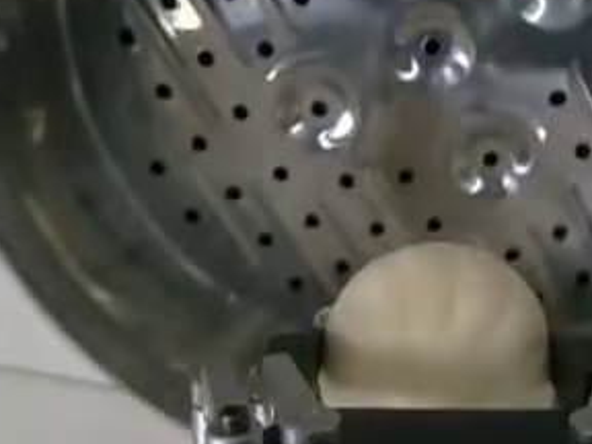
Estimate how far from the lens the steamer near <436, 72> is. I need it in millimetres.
255
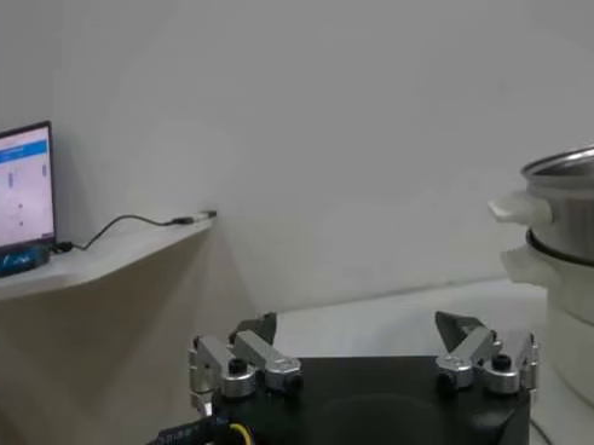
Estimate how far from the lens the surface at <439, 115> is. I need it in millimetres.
650
